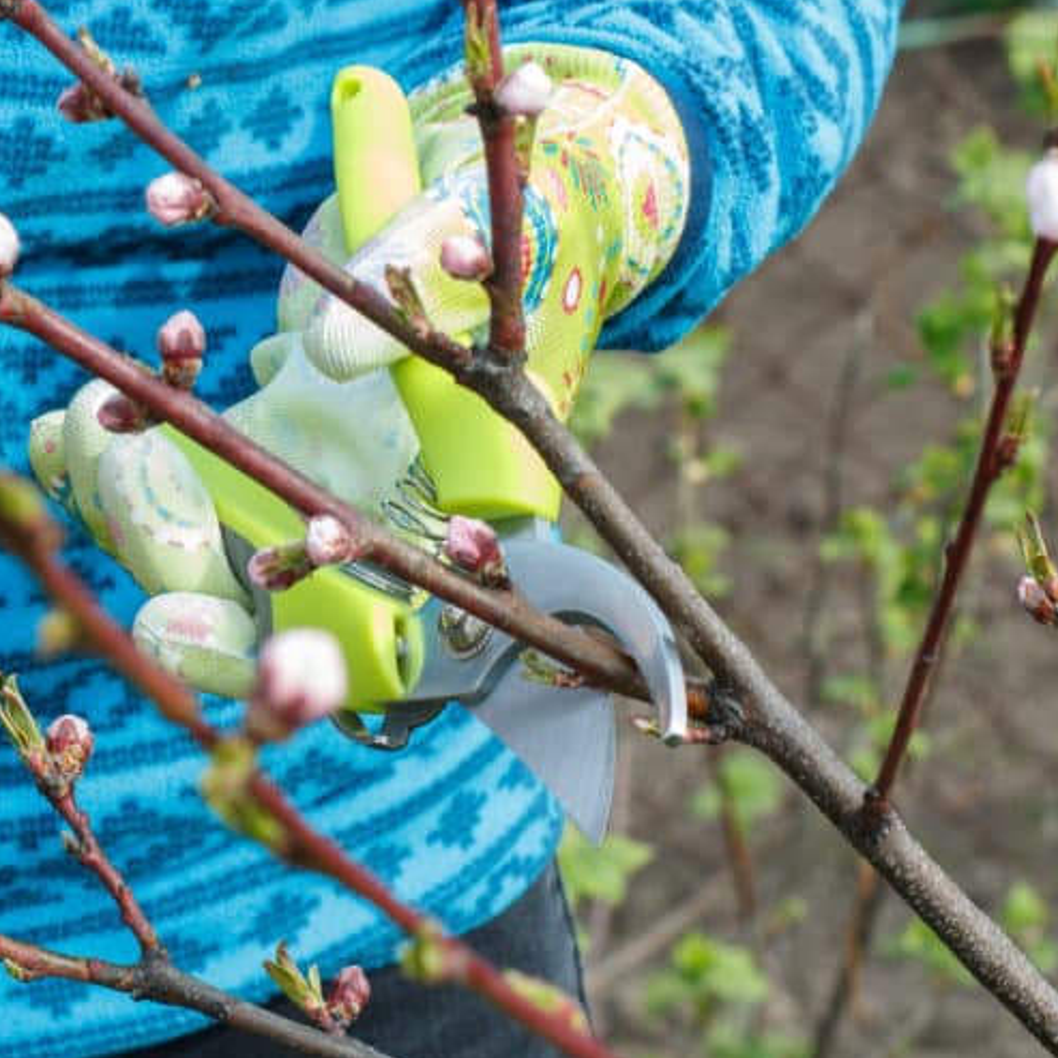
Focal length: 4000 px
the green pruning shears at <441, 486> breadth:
6.9 cm
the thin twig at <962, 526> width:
0.4 cm
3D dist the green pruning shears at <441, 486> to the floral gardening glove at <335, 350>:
4.6 cm
